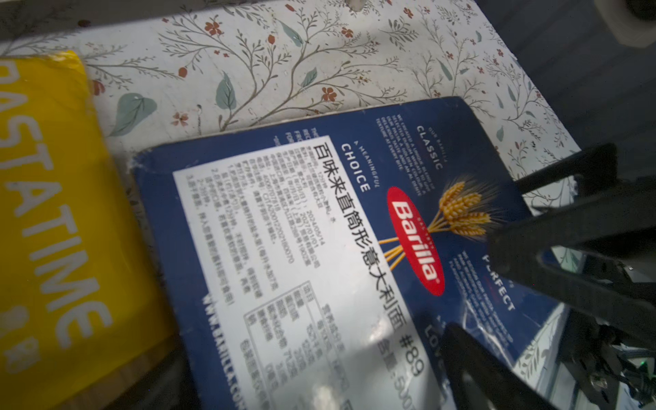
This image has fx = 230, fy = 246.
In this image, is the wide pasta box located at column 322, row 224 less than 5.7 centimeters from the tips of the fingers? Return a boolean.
true

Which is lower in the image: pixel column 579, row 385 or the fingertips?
pixel column 579, row 385

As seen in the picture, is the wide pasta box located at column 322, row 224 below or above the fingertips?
above

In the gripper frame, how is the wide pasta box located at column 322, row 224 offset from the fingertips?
0.2 centimeters left, 3.9 centimeters up, 1.9 centimeters forward

